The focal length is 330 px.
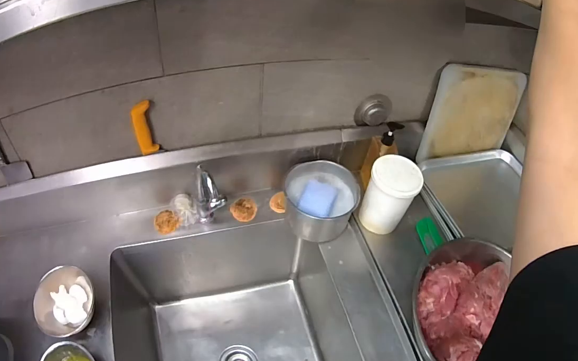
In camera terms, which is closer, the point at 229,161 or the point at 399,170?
the point at 399,170

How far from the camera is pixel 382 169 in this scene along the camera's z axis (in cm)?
69.6

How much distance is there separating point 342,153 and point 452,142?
1.369 ft

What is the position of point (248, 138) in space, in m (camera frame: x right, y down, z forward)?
(-0.098, -0.104, 0.786)

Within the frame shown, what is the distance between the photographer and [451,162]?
3.085 ft

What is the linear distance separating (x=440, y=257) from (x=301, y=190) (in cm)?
35.9

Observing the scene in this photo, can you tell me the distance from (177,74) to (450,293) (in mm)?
690

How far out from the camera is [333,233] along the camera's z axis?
30.43 inches

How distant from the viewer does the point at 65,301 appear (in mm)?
567

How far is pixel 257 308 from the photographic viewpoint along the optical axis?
1022mm

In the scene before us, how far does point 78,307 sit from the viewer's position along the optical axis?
57.6cm

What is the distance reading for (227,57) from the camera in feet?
1.990

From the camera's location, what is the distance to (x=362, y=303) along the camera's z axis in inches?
26.02

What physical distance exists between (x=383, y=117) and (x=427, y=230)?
323mm

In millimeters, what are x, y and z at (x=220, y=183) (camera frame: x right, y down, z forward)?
(-180, 7, 841)

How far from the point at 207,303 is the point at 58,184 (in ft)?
2.079

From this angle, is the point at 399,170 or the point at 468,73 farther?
the point at 468,73

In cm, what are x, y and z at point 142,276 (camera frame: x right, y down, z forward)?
(-42.7, 27.5, 84.7)

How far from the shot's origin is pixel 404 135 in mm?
908

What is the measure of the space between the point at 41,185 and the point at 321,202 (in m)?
0.710
